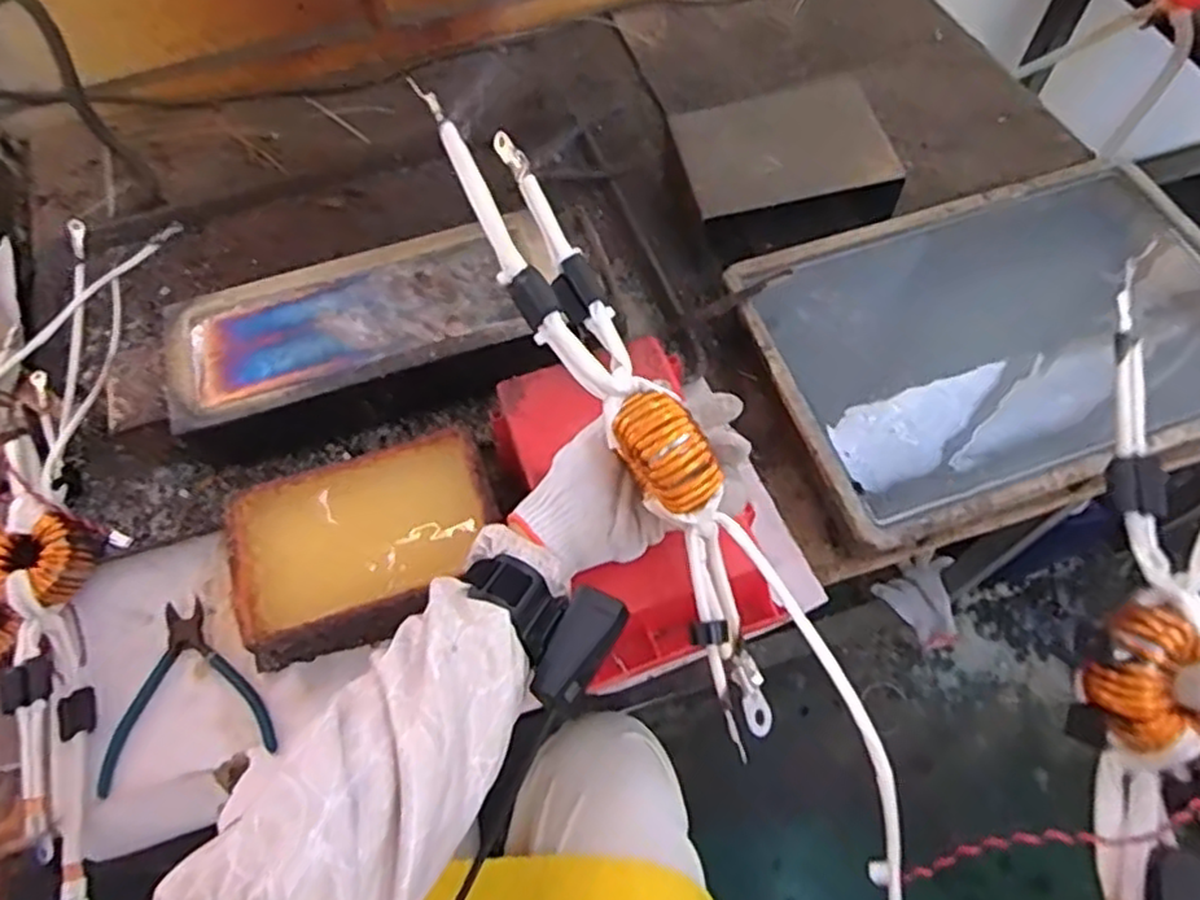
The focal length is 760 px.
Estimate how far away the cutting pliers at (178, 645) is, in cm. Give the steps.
Edge pixels: (96, 782), (276, 732)
Real span across the line of sight ≈ 14.8 cm
Span in pixels = √((276 − 96)² + (782 − 732)²) = 187 px
Depth = focal length × real span ÷ span in pixels = 760 × 14.8 ÷ 187 = 60.1 cm
